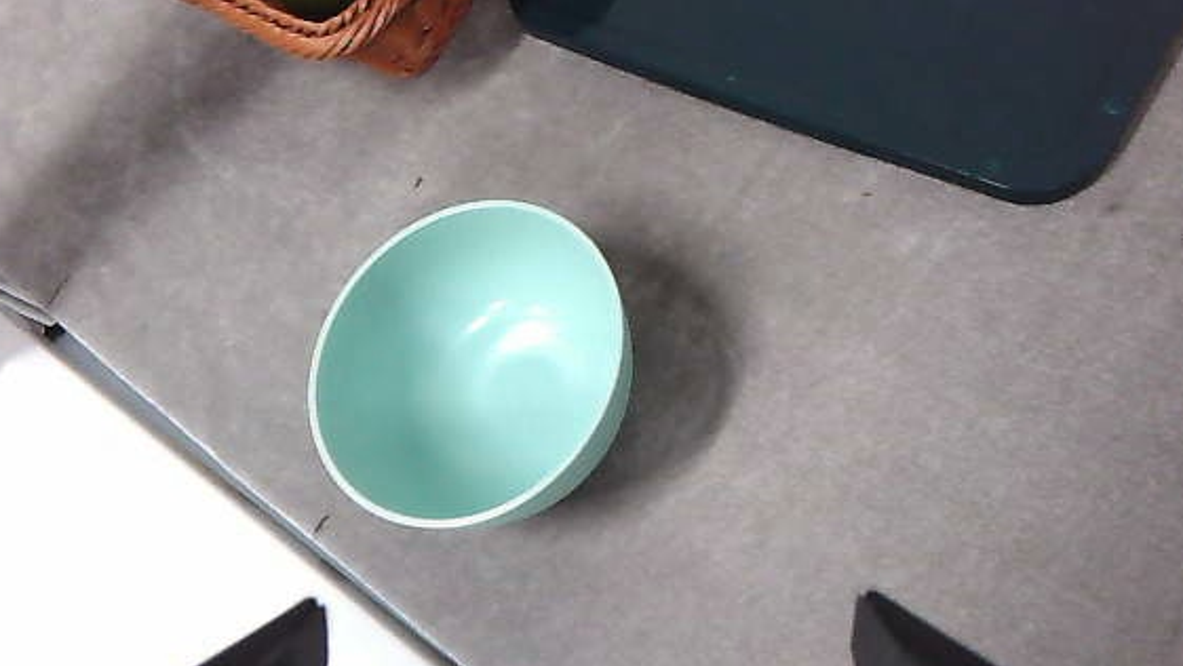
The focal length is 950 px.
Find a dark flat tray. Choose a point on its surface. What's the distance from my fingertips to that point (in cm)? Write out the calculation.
Where the fingertips would meet: at (597, 625), depth ≈ 12.3 cm
Dark flat tray: at (890, 3), depth ≈ 36.7 cm
Forward = object depth - fingertip depth = 36.7 - 12.3 = 24.4 cm
Right of the fingertips ≈ 11.5 cm
Down from the fingertips ≈ -18.2 cm
Straight-line distance = √(forward² + right² + down²) = √(24.4² + 11.5² + (-18.2)²) = 32.5 cm
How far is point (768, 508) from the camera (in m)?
0.325
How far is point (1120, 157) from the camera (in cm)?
32.1
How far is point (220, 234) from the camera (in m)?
0.467
